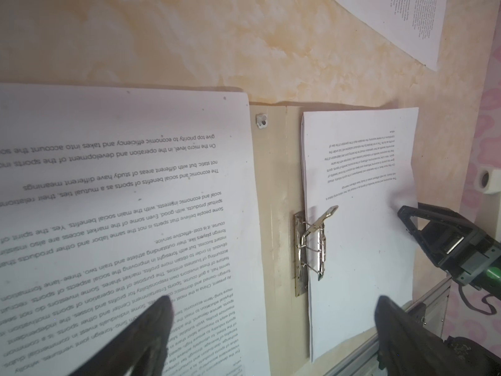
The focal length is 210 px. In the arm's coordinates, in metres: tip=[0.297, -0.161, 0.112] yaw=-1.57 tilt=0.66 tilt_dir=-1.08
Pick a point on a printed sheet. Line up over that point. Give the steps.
Printed sheet: pixel (109, 195)
Where the gripper would land: (201, 234)
Offset right in the image ≈ -0.057 m
Offset up in the image ≈ 0.038 m
Image right, in the arm's axes = (cos(yaw), sin(yaw)) = (cos(-1.57), sin(-1.57)) = (0.001, -1.000)
Image up, in the arm's axes = (-sin(yaw), cos(yaw)) = (1.000, 0.001)
Move = offset right × image right + offset up × image up = -0.057 × (0.001, -1.000) + 0.038 × (1.000, 0.001) = (0.038, 0.057) m
Goal = tip + move = (0.297, -0.161) + (0.038, 0.057) = (0.335, -0.104) m
Length of the move = √(0.038² + 0.057²) = 0.069 m
Lined up to begin with (within 0.02 m)? 0.069 ≥ 0.02, so no
